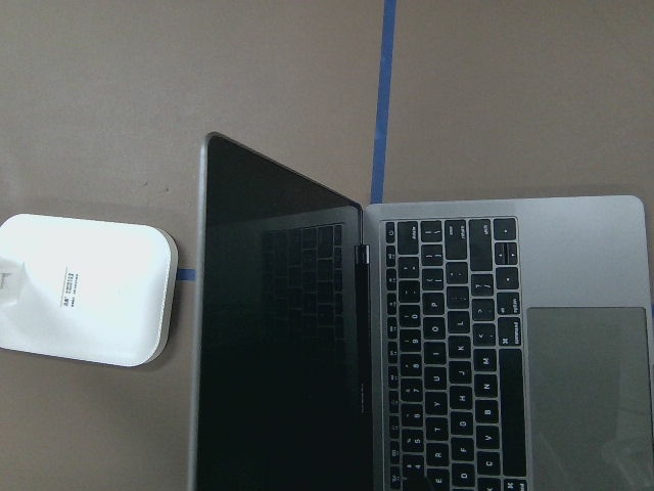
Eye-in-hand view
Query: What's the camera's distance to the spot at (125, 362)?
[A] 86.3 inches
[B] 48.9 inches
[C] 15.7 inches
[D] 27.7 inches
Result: [C]
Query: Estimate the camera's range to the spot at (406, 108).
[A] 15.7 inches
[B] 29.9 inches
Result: [A]
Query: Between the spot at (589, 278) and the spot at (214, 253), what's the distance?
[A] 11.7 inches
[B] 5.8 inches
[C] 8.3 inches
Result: [A]
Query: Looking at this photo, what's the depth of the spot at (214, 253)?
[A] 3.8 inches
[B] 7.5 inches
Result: [B]
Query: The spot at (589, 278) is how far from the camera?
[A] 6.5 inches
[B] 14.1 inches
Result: [B]
